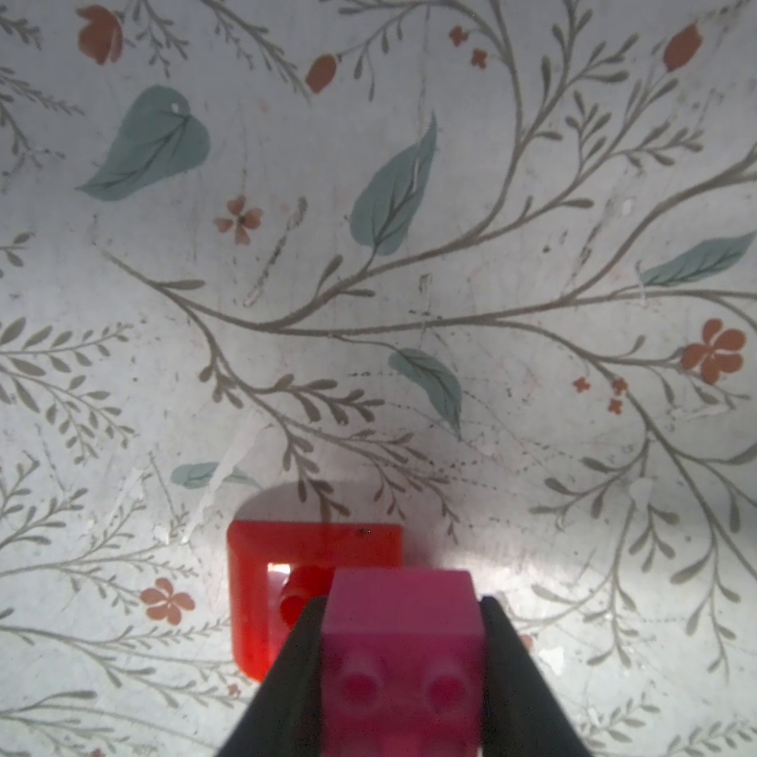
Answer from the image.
<question>If you swept your gaze across the photo from one side edge to the other, which edge, left or right, should you start from to reach the red brick at [264, 590] as late as possible?</question>
<answer>right</answer>
<question>If the red brick at [264, 590] rolls and bumps the pink lego brick at [404, 655], does the pink lego brick at [404, 655] get pushed left or right as the camera sees it?</question>
<answer>right</answer>
